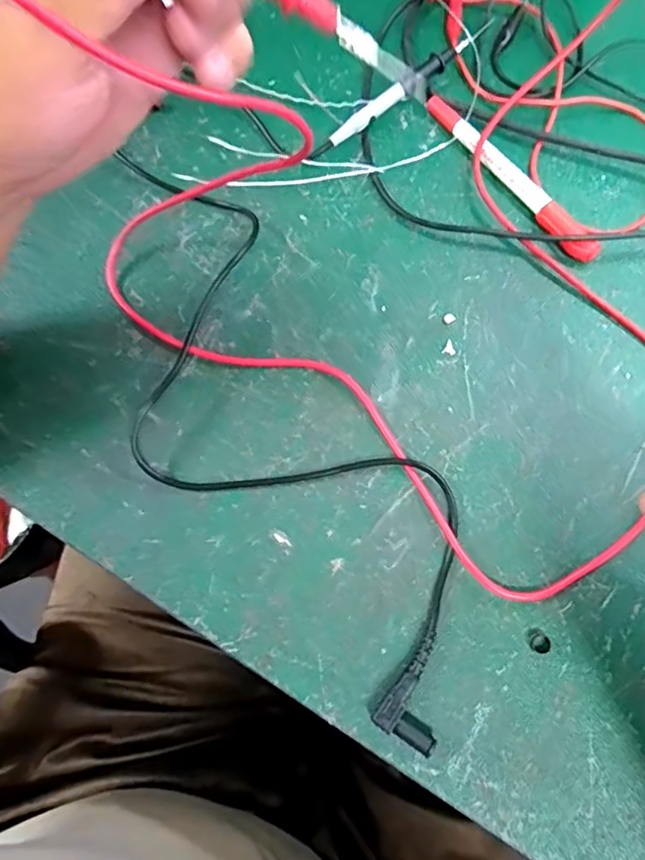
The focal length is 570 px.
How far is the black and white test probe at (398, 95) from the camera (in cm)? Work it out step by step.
Edges: (312, 156), (487, 24)
Actual size parallel to the image plane ≈ 13.3 cm
Size in pixels = √((487 − 312)² + (156 − 24)²) = 219 px
Distance = focal length × actual size ÷ size in pixels = 570 × 13.3 ÷ 219 = 34.6 cm
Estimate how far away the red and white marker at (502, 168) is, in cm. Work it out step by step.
Edges: (431, 94), (595, 258)
Actual size parallel to the image plane ≈ 13.5 cm
Size in pixels = √((595 − 431)² + (258 − 94)²) = 232 px
Distance = focal length × actual size ÷ size in pixels = 570 × 13.5 ÷ 232 = 33.2 cm
